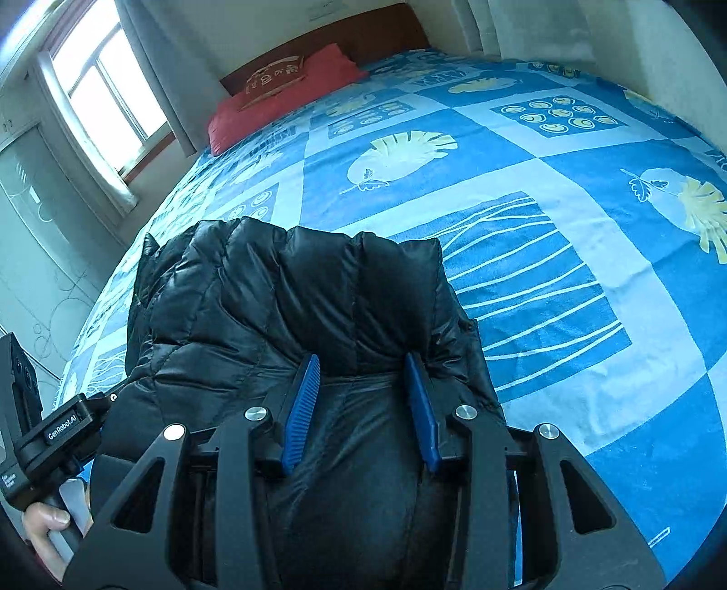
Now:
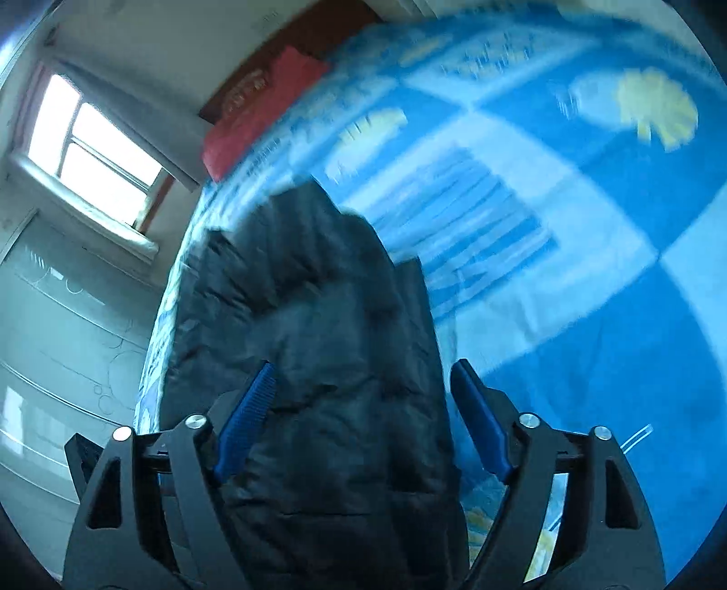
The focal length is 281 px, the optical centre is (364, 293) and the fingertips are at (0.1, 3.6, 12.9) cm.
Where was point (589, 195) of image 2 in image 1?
[660, 295]
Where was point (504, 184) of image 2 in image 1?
[576, 254]
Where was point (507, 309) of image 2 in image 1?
[569, 404]
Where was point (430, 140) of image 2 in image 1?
[485, 177]
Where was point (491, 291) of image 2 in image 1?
[553, 378]
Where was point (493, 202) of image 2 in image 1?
[563, 270]
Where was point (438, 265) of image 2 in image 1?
[493, 330]
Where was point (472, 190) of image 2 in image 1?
[539, 249]
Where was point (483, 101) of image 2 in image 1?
[549, 155]
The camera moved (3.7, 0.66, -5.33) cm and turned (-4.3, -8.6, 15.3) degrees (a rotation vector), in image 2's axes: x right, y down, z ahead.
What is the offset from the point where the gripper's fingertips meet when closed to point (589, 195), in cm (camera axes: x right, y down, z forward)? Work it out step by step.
Same point in image 1: (660, 295)
Lens distortion: too large to triangulate
Depth ≈ 11.5 cm
Right of the camera ≈ 12.9 cm
Down from the camera ≈ -5.6 cm
From the fingertips = (right, down, depth) − fingertips = (12.9, -5.6, 11.5) − (0.1, 3.6, 12.9) = (12.8, -9.2, -1.4) cm
Between the fingers? no
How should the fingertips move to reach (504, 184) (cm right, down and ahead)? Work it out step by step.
Same point in image 1: (576, 254)
Lens distortion: too large to triangulate
Depth ≈ 15.9 cm
Right of the camera ≈ 9.3 cm
Down from the camera ≈ -7.2 cm
From the fingertips = (right, down, depth) − fingertips = (9.3, -7.2, 15.9) − (0.1, 3.6, 12.9) = (9.2, -10.8, 3.0) cm
Between the fingers? no
